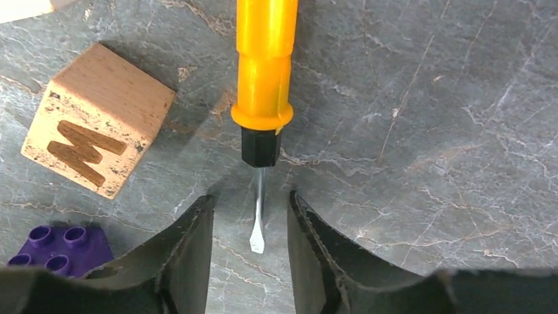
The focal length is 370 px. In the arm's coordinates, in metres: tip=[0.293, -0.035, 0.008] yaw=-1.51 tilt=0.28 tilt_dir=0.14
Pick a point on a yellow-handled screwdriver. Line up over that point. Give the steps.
Yellow-handled screwdriver: pixel (254, 38)
Going straight down, the gripper lands at: (250, 200)
Error right in the image ≈ 0.002 m
Error up in the image ≈ 0.070 m
Image right, in the arm's axes = (cos(yaw), sin(yaw)) = (cos(-1.51), sin(-1.51)) = (0.061, -0.998)
Image up, in the arm's axes = (-sin(yaw), cos(yaw)) = (0.998, 0.061)
Move = error right · image right + error up · image up = 0.002 · (0.061, -0.998) + 0.070 · (0.998, 0.061) = (0.070, 0.002) m
New position = tip + move = (0.293, -0.035) + (0.070, 0.002) = (0.363, -0.033) m
Distance to move = √(0.070² + 0.002²) = 0.070 m
Lined up before the move (within 0.02 m)? 0.070 ≥ 0.02, so no
